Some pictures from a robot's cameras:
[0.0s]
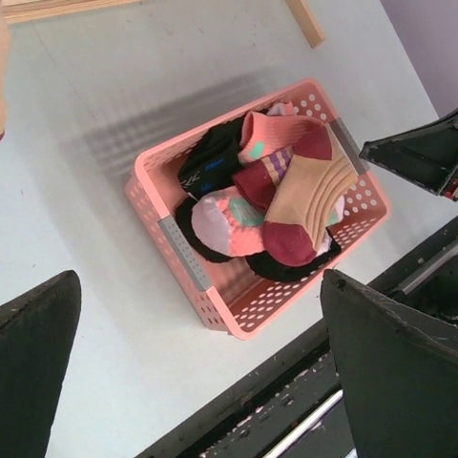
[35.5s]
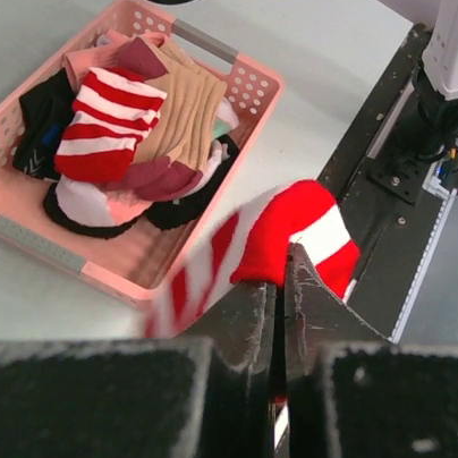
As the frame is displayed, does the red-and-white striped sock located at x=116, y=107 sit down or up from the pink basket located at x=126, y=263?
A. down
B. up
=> B. up
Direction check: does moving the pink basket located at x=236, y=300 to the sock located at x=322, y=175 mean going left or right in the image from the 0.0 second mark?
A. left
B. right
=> B. right
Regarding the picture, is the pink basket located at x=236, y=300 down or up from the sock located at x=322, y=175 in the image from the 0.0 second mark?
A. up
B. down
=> B. down
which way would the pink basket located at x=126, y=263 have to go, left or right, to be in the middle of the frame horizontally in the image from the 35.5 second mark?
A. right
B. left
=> A. right
